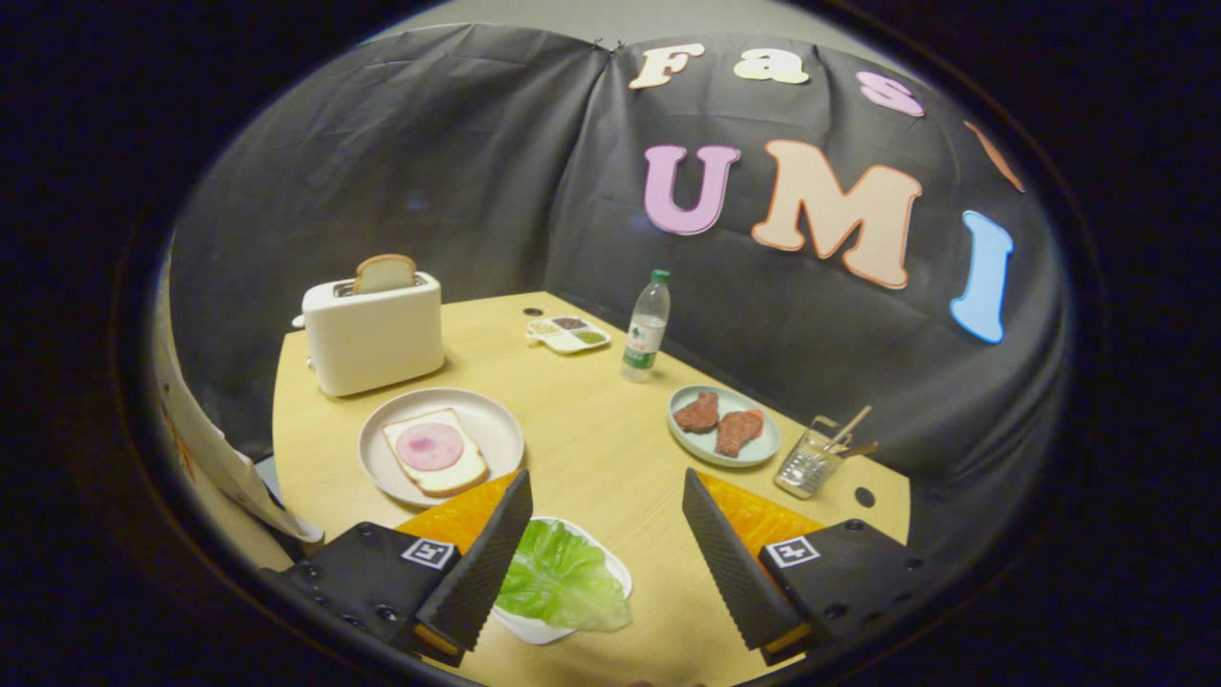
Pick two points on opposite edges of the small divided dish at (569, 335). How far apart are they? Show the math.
Physical span ≈ 18.1 cm
Opposite edges: (527, 334), (607, 334)
Apparent span = 607 - 527 = 80 px
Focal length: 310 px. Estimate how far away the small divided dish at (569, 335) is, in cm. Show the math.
Distance = focal length × physical span / apparent span = 310 × 18.1 / 80 = 70.1 cm
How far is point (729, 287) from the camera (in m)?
0.679
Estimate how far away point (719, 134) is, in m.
0.552
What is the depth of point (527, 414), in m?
0.436
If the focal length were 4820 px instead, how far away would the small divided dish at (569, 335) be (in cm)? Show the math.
Distance = focal length × physical span / apparent span = 4820 × 18.1 / 80 = 1090.5 cm
